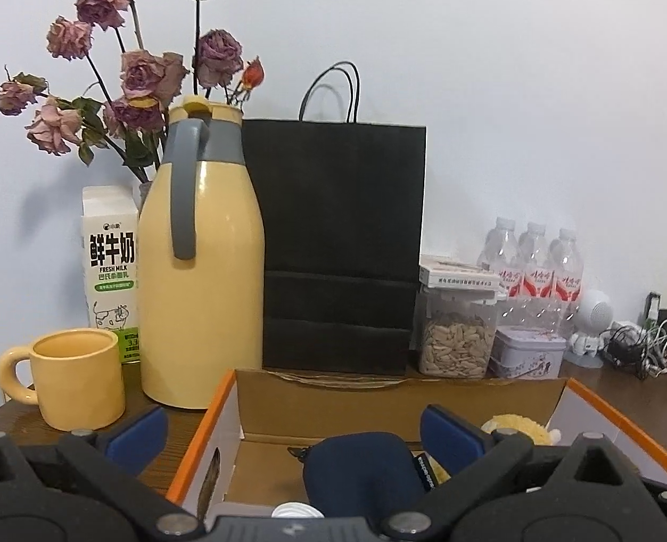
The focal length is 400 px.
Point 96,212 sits 42 cm from the camera.
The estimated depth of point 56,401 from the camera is 28 cm.
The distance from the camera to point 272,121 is 49 cm.
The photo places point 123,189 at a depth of 46 cm.
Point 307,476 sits 20 cm from the camera.
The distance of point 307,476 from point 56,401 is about 25 cm.
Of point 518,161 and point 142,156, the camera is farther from point 518,161.
